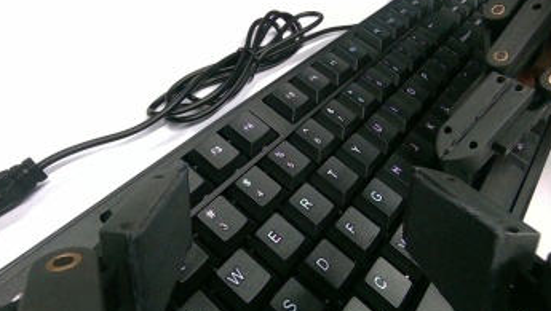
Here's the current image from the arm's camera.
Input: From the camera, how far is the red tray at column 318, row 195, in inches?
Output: Not in the image.
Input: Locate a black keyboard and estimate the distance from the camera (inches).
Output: column 305, row 102, 6.4 inches
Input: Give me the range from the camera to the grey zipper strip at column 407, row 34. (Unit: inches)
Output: Not in this picture.
